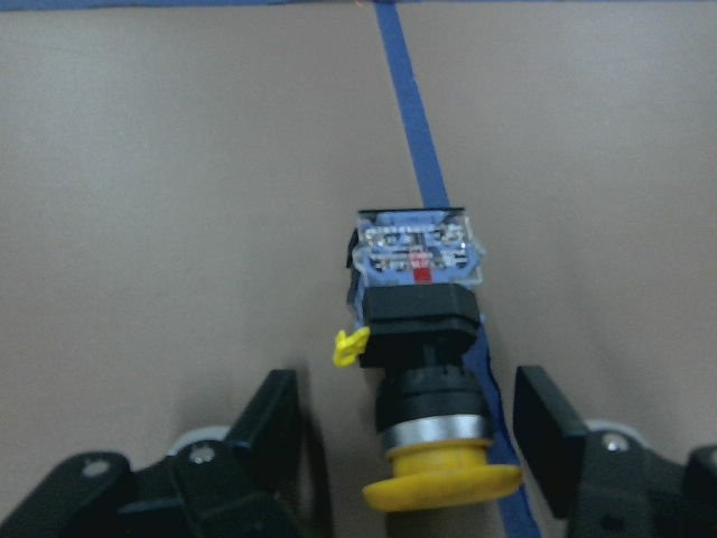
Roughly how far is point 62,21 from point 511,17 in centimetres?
19.1

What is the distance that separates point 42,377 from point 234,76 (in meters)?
0.126

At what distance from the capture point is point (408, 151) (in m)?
0.199

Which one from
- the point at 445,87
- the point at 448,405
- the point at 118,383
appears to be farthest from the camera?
the point at 445,87

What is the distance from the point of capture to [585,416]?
16.4 centimetres

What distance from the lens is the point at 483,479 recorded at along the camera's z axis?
119 mm

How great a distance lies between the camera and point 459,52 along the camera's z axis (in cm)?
22.7

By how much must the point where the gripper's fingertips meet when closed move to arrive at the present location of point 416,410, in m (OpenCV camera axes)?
(0.000, -0.004, -0.032)

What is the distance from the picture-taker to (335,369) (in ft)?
0.525

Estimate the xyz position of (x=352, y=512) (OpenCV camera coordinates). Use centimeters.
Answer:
(-0.4, 6.7, 14.4)

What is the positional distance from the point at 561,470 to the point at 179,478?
0.072 metres

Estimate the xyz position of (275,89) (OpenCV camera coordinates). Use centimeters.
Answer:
(-3.6, -7.0, 20.4)

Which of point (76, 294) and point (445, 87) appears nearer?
point (76, 294)

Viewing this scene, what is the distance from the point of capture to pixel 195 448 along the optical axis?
4.15 inches

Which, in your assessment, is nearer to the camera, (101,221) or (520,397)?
(520,397)

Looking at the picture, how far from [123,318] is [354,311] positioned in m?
0.070

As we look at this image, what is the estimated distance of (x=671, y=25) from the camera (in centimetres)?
25.4

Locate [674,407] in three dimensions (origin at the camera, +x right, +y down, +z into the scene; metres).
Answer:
(0.099, 0.045, 0.169)

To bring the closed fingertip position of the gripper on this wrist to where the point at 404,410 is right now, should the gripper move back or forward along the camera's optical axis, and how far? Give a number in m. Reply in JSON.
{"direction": "back", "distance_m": 0.031}

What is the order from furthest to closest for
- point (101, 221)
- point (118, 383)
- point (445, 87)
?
point (445, 87) > point (101, 221) > point (118, 383)

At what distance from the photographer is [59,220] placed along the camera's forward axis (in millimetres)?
169

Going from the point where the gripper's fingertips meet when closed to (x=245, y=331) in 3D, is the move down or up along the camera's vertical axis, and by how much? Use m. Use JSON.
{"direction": "up", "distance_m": 0.019}

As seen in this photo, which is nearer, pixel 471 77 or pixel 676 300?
pixel 676 300

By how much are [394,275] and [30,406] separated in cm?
10.7

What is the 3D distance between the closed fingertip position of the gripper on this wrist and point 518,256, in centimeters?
6.5

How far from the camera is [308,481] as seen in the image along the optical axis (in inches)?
5.73
